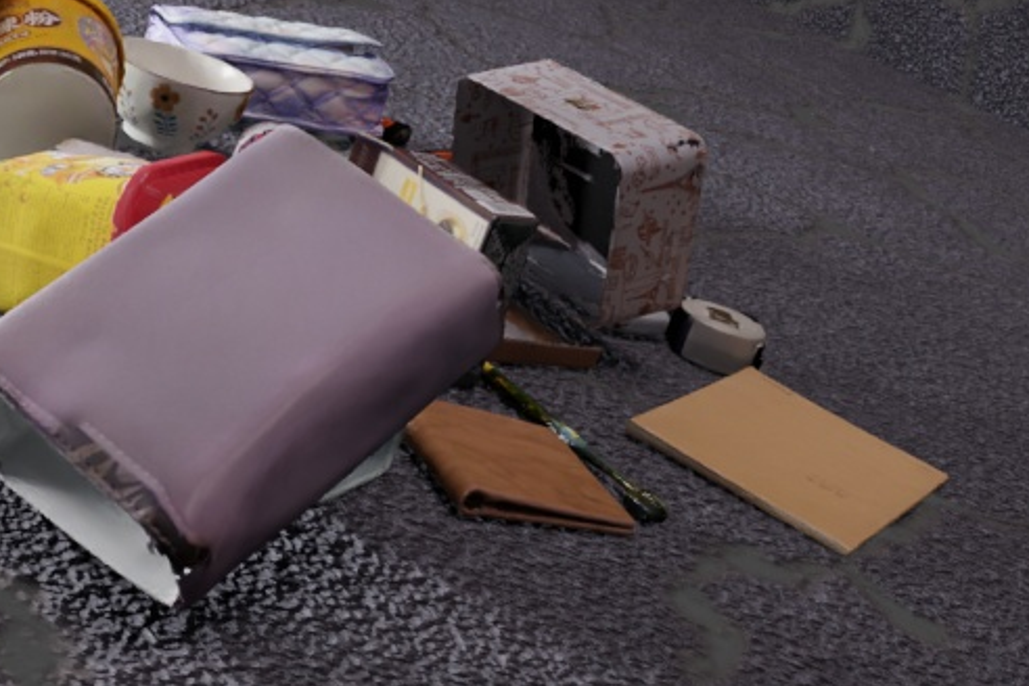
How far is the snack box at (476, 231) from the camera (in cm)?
116.1
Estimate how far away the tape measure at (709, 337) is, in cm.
135.0
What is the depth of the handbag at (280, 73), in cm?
156.4
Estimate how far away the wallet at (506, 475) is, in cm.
103.0
